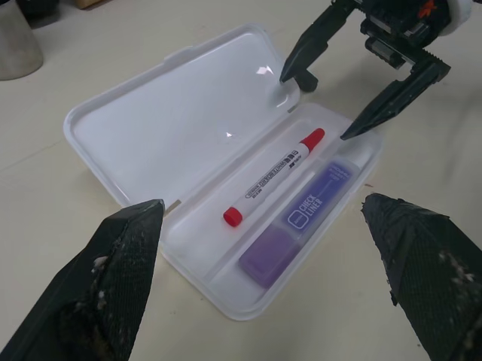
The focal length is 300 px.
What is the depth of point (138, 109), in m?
0.215
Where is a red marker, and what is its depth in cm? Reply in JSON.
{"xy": [245, 206], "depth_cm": 22.4}
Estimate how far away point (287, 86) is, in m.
0.287
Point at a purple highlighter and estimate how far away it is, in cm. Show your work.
Location: (282, 241)
Opposite edges: (289, 204), (317, 229)
Span in the image = √((317 − 289)² + (229 − 204)²) = 38 px
Real span ≈ 2.5 cm
Depth = focal length × real span / span in the image = 300 × 2.5 / 38 = 19.7 cm
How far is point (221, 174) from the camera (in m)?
0.240
